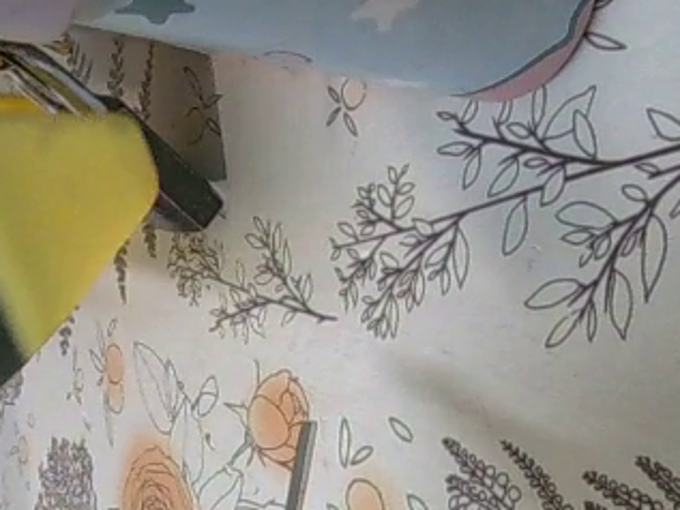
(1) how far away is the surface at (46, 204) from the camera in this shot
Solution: Estimated at 4.8 in.
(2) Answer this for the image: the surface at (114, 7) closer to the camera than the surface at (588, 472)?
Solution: Yes.
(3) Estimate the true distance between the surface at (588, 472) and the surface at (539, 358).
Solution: Somewhere around 0.6 in.
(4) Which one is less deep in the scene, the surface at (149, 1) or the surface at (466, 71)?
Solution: The surface at (149, 1) sits closer.
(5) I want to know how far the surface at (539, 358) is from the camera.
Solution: I'd say 4.1 in.
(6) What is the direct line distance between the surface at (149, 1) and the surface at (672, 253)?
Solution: Close to 2.3 in.
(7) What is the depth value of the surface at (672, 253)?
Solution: Around 3.6 in.
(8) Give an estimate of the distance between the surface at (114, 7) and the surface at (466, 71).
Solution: It's about 1.7 in.
